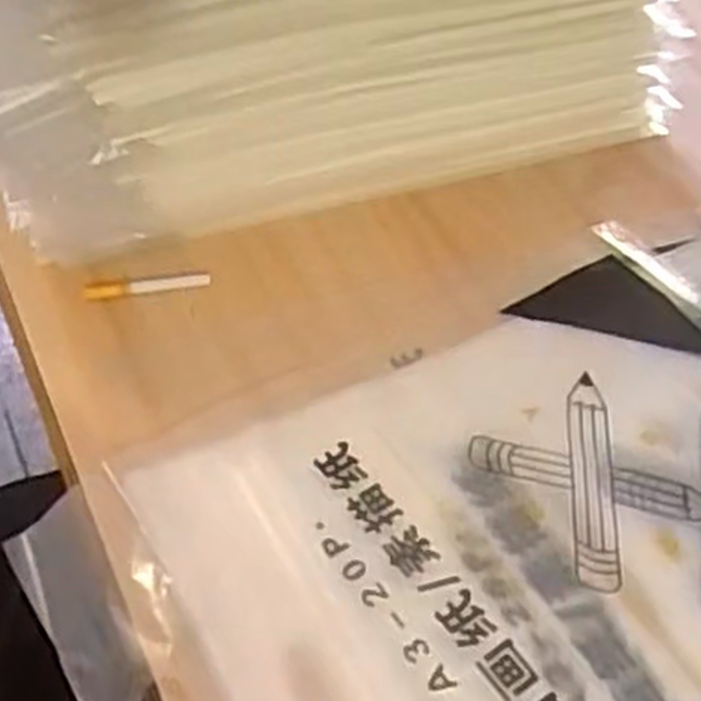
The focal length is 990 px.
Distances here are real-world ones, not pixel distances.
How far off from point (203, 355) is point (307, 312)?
76mm

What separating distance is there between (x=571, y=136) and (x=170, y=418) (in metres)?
0.388

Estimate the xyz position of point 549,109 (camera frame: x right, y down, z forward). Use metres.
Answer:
(0.149, -0.180, 0.740)

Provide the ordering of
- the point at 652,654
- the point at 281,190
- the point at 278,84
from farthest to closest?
1. the point at 281,190
2. the point at 278,84
3. the point at 652,654

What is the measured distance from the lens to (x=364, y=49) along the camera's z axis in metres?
0.614

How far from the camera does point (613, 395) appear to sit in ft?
2.143

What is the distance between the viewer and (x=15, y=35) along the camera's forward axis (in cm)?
50.7

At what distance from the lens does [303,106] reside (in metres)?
0.625

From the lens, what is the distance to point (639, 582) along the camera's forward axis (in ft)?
1.868

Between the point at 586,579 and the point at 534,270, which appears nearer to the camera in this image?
the point at 586,579

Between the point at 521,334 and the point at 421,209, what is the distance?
11.7cm

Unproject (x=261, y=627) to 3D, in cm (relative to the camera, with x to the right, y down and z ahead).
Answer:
(-4.6, 14.0, 52.0)

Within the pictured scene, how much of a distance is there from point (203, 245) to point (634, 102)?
35.9cm

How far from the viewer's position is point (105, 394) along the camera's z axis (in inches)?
23.90

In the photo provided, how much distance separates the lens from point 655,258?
0.731 metres

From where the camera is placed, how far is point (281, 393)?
60.9cm

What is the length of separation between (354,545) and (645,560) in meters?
0.165

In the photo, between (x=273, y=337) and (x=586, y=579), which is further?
(x=273, y=337)

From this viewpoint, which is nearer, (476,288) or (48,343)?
(48,343)

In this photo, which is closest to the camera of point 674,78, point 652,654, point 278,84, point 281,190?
point 652,654

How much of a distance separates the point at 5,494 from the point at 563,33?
501 millimetres

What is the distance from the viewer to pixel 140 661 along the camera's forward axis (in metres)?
0.502

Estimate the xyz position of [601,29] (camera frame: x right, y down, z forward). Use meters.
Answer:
(0.179, -0.229, 0.702)
